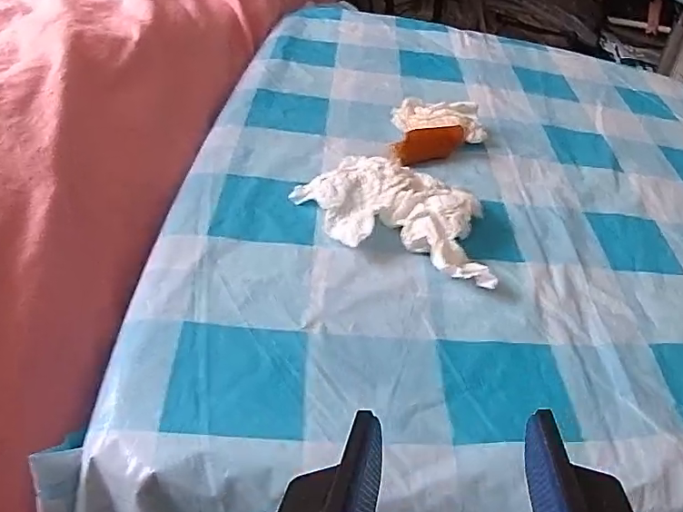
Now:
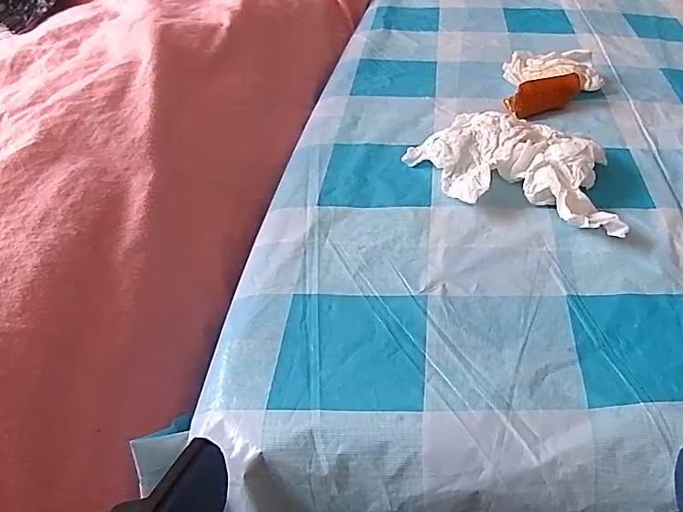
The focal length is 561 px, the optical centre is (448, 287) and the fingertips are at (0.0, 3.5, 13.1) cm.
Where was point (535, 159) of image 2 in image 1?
[415, 208]
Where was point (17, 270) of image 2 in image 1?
out of view
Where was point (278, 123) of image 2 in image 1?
[173, 148]
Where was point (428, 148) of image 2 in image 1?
[315, 188]
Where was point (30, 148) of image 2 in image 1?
out of view
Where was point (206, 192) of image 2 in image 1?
[102, 212]
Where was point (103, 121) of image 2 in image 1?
[10, 125]
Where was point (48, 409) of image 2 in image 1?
out of view
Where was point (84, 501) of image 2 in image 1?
out of view
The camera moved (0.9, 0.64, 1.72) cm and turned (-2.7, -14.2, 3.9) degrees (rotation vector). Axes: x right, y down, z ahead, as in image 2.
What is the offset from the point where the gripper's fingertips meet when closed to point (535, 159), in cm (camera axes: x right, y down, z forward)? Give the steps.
Same point in image 1: (415, 208)
Lens distortion: too large to triangulate
Estimated depth ~ 26.0 cm
Right of the camera ~ 4.1 cm
Down from the camera ~ -6.1 cm
From the fingertips = (right, down, depth) - fingertips = (4.1, -6.1, 26.0) - (0.0, 3.5, 13.1) = (4.1, -9.6, 12.9) cm
If I closed now, would that point be between the fingertips? no
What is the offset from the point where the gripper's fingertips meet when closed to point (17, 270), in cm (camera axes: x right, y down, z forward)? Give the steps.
Same point in image 1: out of view, so can't triangulate
Estimated depth ~ 18.7 cm
Right of the camera ~ -18.4 cm
Down from the camera ~ -0.7 cm
From the fingertips = (right, down, depth) - fingertips = (-18.4, -0.7, 18.7) - (0.0, 3.5, 13.1) = (-18.4, -4.2, 5.6) cm
If I closed now, would that point be between the fingertips? no
